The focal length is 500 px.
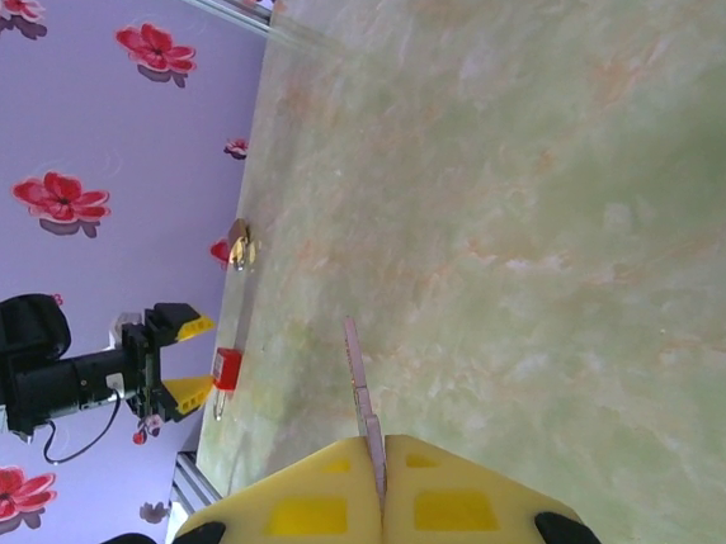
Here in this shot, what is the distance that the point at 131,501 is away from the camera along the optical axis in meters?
0.730

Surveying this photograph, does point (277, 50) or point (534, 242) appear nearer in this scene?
point (534, 242)

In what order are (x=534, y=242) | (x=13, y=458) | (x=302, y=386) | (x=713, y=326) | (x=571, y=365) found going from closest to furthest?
(x=713, y=326)
(x=571, y=365)
(x=534, y=242)
(x=302, y=386)
(x=13, y=458)

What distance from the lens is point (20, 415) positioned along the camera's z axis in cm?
41.6

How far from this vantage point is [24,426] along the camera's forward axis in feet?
1.378

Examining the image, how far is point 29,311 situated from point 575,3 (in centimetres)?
51.4

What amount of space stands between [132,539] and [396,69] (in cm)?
47.4

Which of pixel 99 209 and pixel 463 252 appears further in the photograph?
pixel 99 209

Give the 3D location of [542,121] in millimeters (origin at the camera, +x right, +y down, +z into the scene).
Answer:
(99, -83, 270)

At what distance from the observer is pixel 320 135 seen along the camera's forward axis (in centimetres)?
52.1

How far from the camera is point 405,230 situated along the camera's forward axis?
361 millimetres

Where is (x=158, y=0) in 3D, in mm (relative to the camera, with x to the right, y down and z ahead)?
(-324, -429, 774)

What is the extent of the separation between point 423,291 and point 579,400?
0.132 metres

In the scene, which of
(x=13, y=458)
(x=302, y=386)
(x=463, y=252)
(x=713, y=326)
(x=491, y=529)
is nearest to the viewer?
(x=491, y=529)

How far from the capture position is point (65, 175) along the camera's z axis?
0.703 meters

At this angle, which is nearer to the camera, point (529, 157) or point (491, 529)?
point (491, 529)

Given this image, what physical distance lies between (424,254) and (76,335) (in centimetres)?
58.9

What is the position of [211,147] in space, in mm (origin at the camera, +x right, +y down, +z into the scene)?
(-250, -205, 814)

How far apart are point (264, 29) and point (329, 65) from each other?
0.398 metres

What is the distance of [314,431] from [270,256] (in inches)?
9.09

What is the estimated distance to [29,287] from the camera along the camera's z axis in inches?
26.65

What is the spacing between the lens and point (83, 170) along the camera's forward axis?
714mm

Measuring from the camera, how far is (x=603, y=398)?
0.213 m
